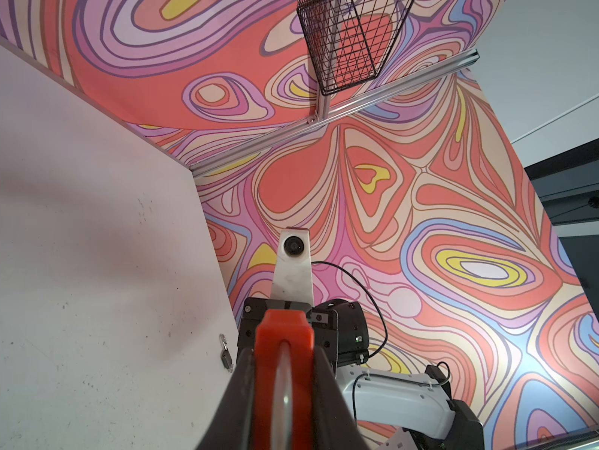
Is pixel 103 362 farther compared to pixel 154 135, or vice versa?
pixel 154 135

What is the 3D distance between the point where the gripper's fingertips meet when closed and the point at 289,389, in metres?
0.026

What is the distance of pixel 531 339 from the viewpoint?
0.748 meters

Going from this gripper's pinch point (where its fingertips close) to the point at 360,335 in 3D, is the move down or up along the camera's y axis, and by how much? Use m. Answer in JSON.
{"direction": "down", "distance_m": 0.080}

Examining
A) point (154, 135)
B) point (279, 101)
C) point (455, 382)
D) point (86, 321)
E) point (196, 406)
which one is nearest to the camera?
point (86, 321)

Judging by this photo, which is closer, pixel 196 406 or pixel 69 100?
pixel 69 100

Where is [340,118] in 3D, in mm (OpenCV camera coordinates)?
(129, -326, 831)

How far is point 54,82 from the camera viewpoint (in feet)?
1.087

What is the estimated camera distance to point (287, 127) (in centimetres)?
81.0

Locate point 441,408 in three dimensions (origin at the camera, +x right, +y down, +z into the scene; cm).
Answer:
(19.2, 23.5, 36.8)

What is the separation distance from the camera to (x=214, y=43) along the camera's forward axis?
44.4cm

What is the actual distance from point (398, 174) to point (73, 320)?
0.811 meters

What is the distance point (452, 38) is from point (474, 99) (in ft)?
0.618

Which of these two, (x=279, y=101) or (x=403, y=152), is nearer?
(x=279, y=101)

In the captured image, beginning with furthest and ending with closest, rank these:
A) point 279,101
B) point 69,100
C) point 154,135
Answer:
point 279,101, point 154,135, point 69,100

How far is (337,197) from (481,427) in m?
0.568

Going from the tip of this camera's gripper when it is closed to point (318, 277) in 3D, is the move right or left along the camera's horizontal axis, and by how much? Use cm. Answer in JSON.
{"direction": "right", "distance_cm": 6.4}

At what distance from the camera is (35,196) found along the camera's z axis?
0.837ft

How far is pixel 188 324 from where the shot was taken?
0.474m

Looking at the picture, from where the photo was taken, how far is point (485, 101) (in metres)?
0.821

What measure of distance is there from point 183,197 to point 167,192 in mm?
84

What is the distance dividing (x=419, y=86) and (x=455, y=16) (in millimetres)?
188

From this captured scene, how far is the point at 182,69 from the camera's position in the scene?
0.462 meters

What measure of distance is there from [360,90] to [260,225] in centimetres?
50.2

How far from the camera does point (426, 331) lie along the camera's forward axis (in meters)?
0.756

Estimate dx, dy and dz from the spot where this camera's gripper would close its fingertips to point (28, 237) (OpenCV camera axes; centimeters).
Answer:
(-27.0, -3.7, 14.1)

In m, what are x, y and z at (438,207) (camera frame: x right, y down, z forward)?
(0.407, -0.050, 0.785)
